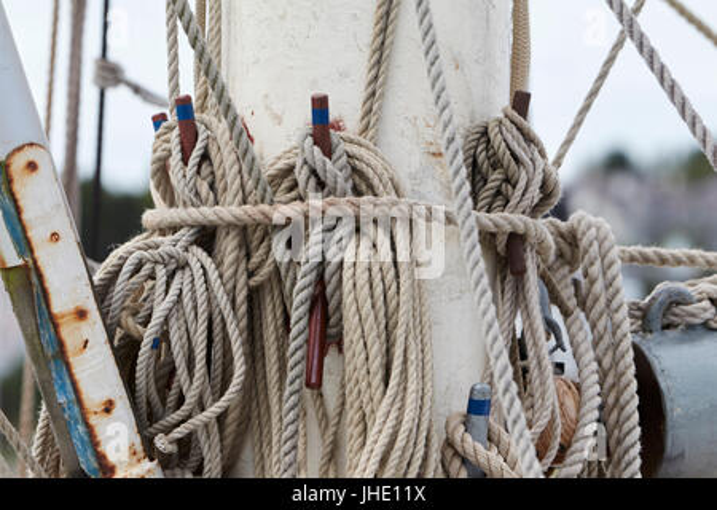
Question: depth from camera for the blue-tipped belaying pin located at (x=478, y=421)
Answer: Roughly 171.4 centimetres.

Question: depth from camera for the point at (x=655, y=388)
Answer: Roughly 196.7 centimetres.

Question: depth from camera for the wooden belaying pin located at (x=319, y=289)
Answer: Roughly 171.8 centimetres.

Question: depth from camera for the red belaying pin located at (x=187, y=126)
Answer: Roughly 180.1 centimetres.

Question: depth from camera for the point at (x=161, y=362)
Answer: Roughly 180.4 centimetres.

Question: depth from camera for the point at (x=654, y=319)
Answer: Roughly 204.8 centimetres.

